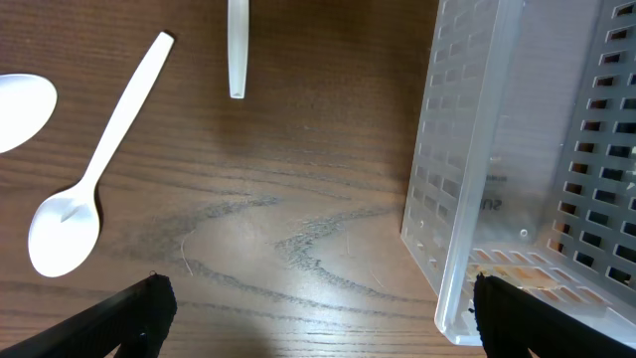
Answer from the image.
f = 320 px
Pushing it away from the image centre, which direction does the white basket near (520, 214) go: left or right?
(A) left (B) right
(B)
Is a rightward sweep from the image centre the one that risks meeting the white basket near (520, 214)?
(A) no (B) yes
(B)
